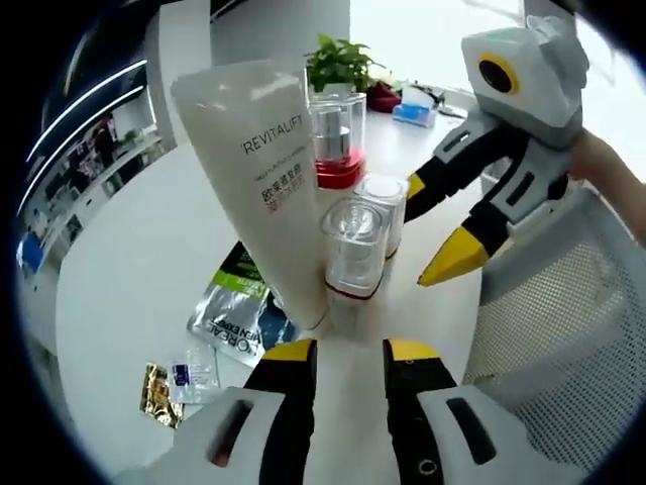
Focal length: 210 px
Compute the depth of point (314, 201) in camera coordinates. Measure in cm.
Roughly 9.6cm.

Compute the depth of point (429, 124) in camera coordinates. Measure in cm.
Roughly 60.2cm.

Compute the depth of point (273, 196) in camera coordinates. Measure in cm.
Roughly 6.9cm.

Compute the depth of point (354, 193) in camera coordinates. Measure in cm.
Roughly 11.1cm.

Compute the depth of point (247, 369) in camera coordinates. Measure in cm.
Roughly 15.1cm.

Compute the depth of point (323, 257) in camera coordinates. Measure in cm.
Roughly 11.4cm.

